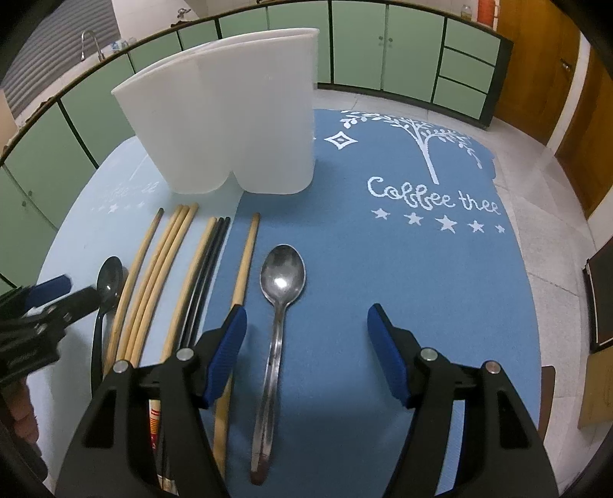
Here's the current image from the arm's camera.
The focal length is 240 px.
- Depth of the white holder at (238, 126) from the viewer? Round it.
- Somewhere near 5 in.
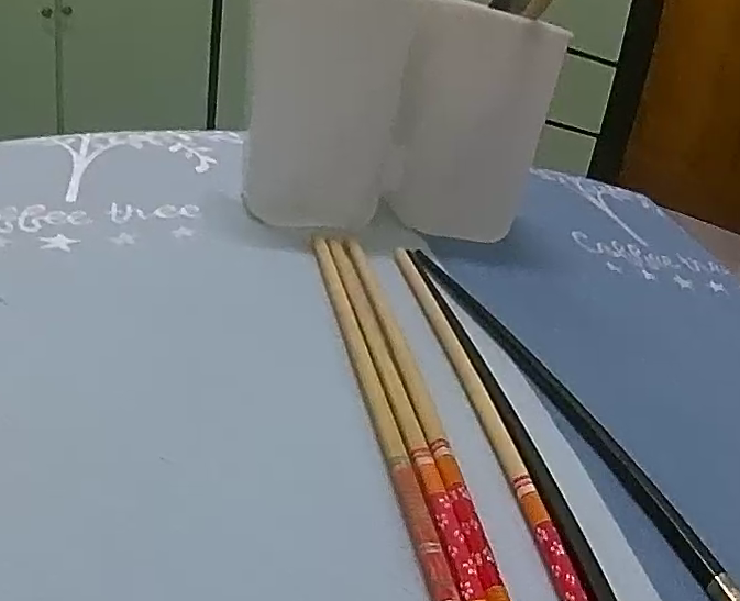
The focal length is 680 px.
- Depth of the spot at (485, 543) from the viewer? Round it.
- Somewhere near 6 in.
